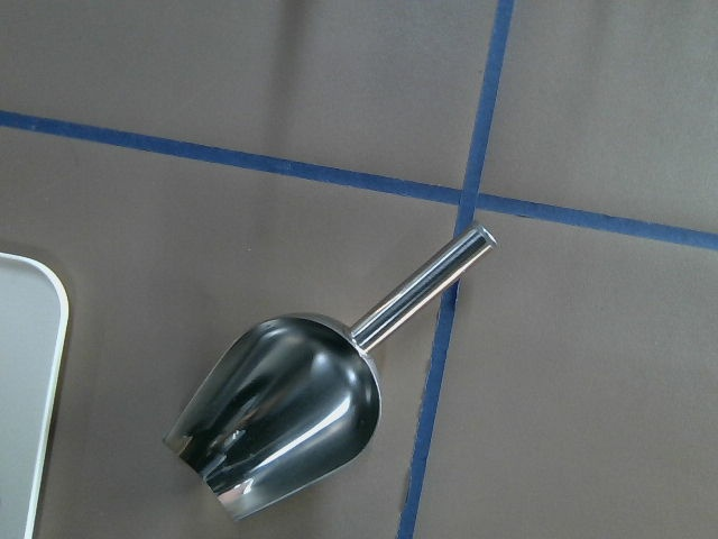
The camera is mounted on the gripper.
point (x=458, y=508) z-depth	338 mm.
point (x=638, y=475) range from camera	333 mm.
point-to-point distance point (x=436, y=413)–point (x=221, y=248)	176 mm.
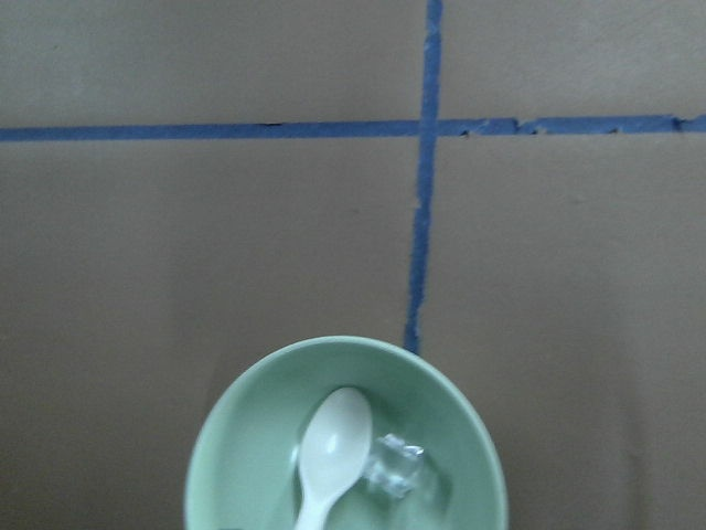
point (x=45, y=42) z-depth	362 mm.
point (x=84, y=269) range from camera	322 mm.
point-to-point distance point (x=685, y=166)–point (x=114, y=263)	328 mm.
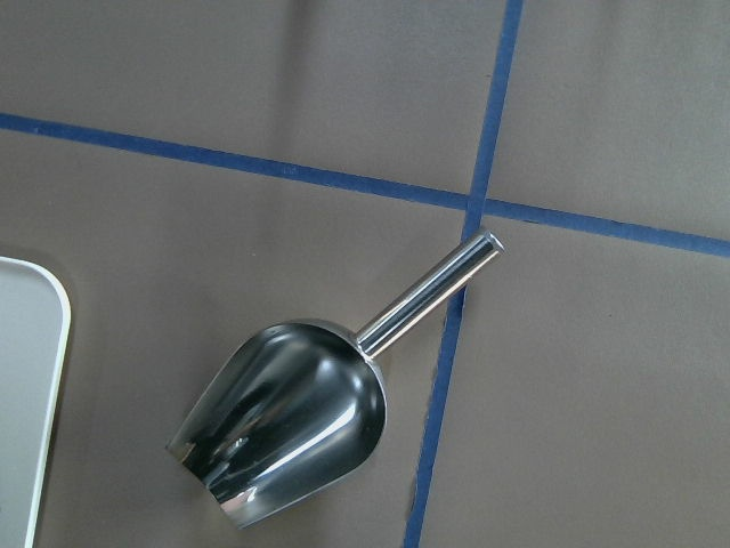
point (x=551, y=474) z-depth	336 mm.
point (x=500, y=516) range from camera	338 mm.
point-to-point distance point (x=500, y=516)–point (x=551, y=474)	43 mm.
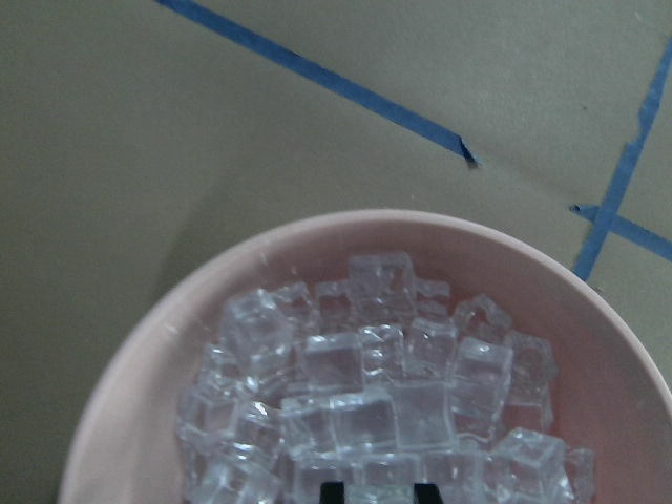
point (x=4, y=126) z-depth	254 mm.
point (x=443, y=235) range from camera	166 mm.
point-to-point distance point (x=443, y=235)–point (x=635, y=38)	213 mm.
